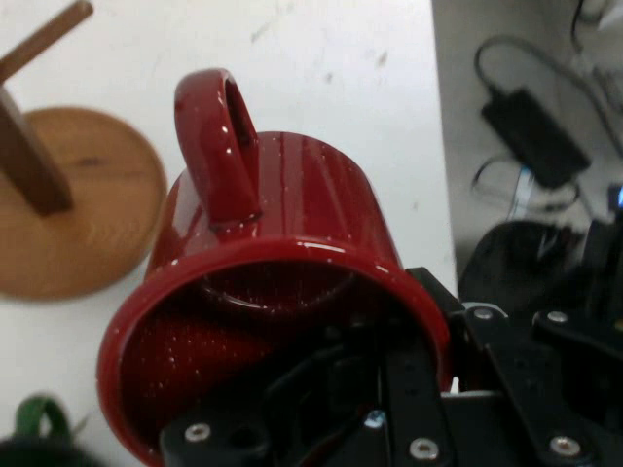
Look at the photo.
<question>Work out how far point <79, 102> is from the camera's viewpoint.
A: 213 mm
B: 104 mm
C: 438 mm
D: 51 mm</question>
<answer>C</answer>
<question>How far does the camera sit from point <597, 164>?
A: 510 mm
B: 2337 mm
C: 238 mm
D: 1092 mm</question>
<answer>D</answer>
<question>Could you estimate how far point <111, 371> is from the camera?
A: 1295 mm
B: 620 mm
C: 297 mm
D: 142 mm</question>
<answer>D</answer>
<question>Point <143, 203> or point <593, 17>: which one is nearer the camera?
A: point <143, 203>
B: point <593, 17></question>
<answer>A</answer>
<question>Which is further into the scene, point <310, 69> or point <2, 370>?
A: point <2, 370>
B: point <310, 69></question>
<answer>B</answer>
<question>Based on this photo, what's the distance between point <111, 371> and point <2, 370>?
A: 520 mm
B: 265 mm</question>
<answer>B</answer>
